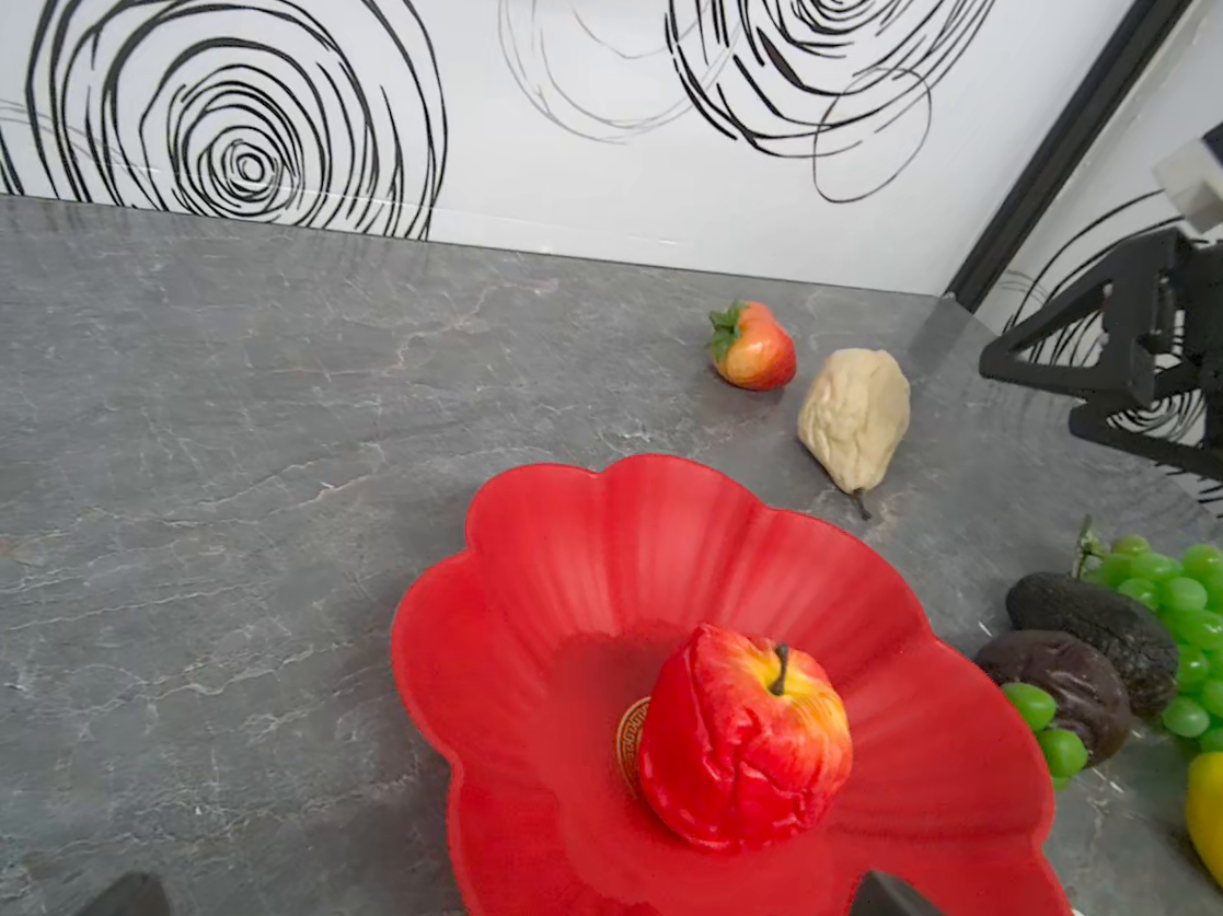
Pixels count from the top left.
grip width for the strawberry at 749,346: 5.7 cm
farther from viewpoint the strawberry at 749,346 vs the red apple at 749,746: the strawberry
